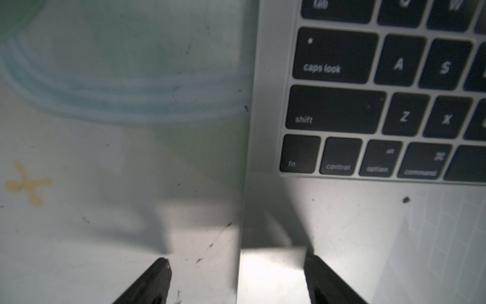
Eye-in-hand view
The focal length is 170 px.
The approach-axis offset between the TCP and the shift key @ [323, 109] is 0.009 m.
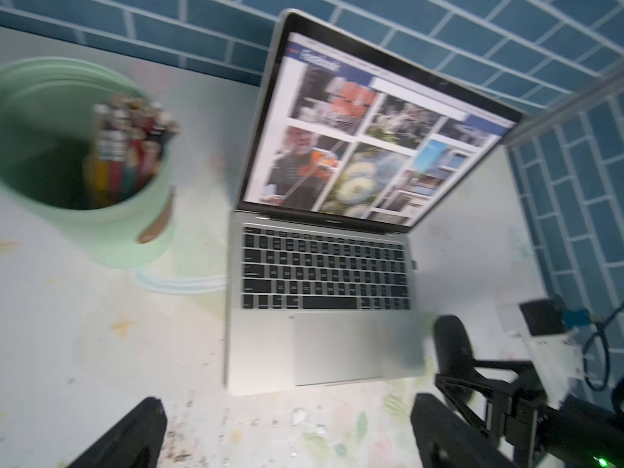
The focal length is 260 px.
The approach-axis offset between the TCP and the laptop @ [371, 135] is 0.243 m.
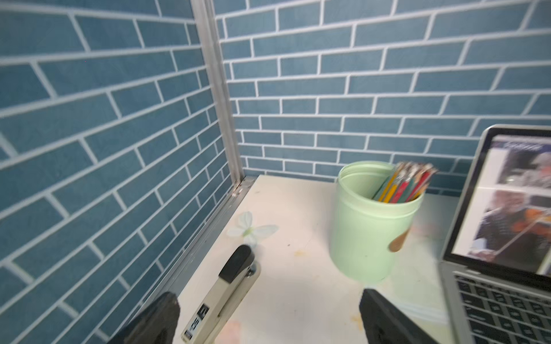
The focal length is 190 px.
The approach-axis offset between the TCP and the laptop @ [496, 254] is 0.153 m.
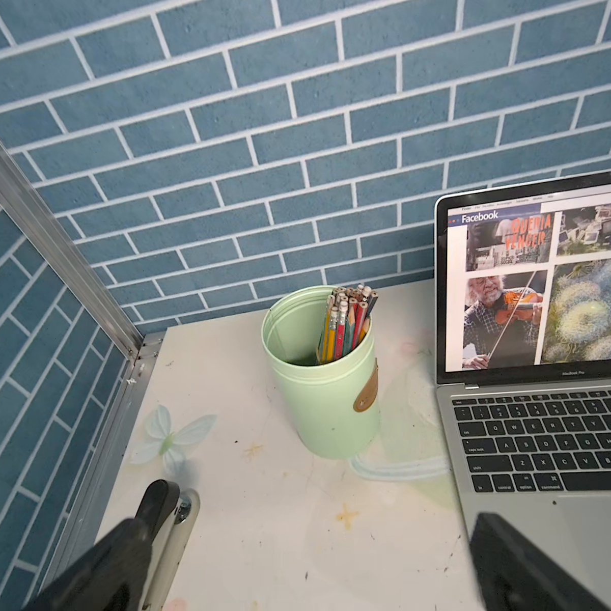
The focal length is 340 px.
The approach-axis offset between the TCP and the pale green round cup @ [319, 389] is 0.189 m.
